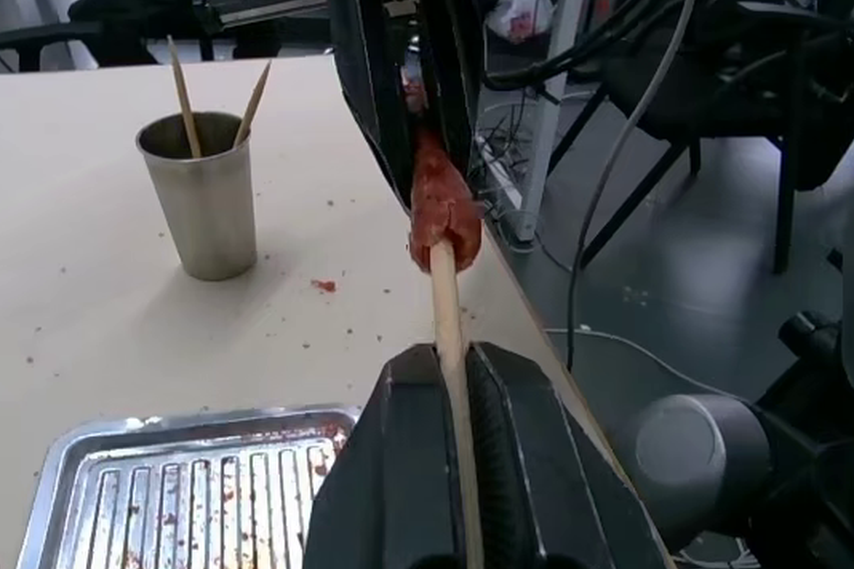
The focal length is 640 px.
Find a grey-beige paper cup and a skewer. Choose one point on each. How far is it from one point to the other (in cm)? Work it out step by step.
Grey-beige paper cup: pixel (205, 195), depth ≈ 35.8 cm
Skewer: pixel (445, 299), depth ≈ 10.5 cm
Offset in the image plane ≈ 13.9 cm
Depth offset = 35.8 - 10.5 = 25.3 cm
Straight-line distance = sqrt(offset in the image plane^2 + depth offset^2) = sqrt(13.9^2 + 25.3^2) = 28.9 cm
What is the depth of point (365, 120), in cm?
14.6
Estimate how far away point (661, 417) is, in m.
0.442
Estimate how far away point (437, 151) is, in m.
0.145
